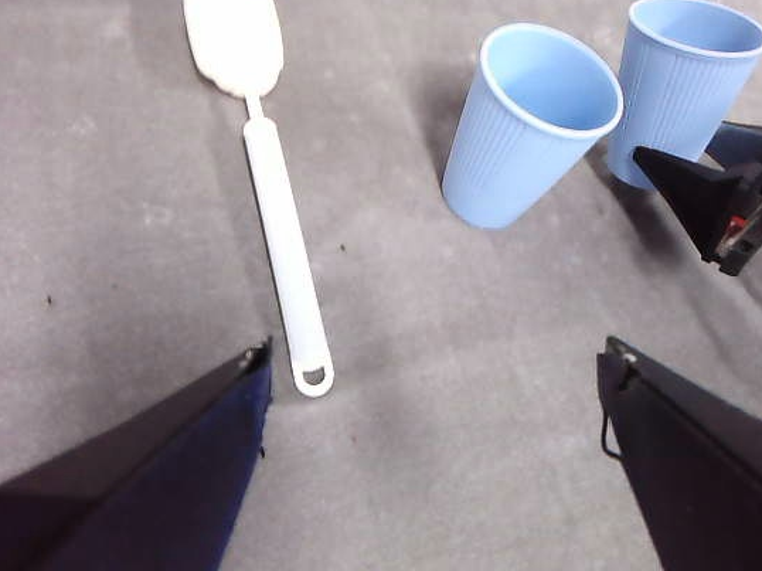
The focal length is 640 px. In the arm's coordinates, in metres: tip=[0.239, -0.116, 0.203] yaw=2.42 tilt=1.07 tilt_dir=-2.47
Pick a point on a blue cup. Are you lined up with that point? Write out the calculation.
Blue cup: pixel (544, 97)
Going straight down, the gripper lands at: (302, 565)
Gap right in the image ~ 0.102 m
Gap up in the image ~ 0.249 m
Image right, in the arm's axes = (cos(yaw), sin(yaw)) = (cos(2.42), sin(2.42)) = (-0.751, 0.661)
Image up, in the arm's axes = (-sin(yaw), cos(yaw)) = (-0.661, -0.751)
Move = gap right * image right + gap up * image up = 0.102 * (-0.751, 0.661) + 0.249 * (-0.661, -0.751) = (-0.241, -0.120) m
Goal = tip + move = (0.239, -0.116) + (-0.241, -0.120) = (-0.002, -0.236) m
Length of the move = sqrt((-0.241)**2 + (-0.120)**2) = 0.269 m
Lined up (within 0.02 m)? 0.269 >= 0.02, so no
